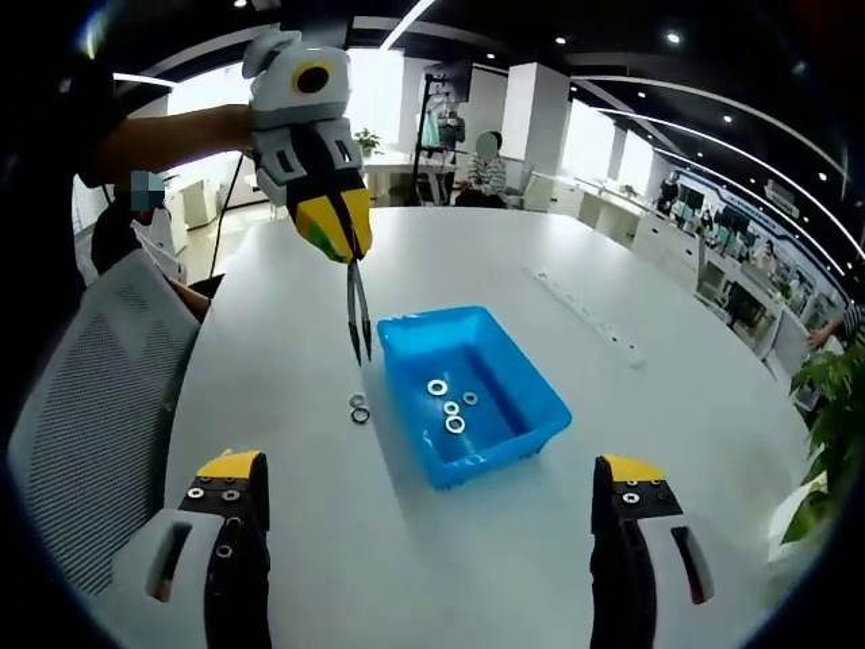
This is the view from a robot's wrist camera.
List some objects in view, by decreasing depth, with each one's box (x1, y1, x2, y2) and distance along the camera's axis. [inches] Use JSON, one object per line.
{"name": "white cabinet", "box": [549, 181, 584, 218], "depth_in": 110.4}
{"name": "green potted plant", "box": [354, 128, 381, 157], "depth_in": 100.8}
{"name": "white power strip", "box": [524, 268, 645, 368], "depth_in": 14.5}
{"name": "blue plastic tray", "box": [377, 307, 572, 488], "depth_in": 12.8}
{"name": "metal washer", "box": [427, 379, 449, 396], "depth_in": 11.2}
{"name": "metal washer", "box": [445, 415, 466, 435], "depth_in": 9.8}
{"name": "metal washer", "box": [350, 406, 372, 425], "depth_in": 9.8}

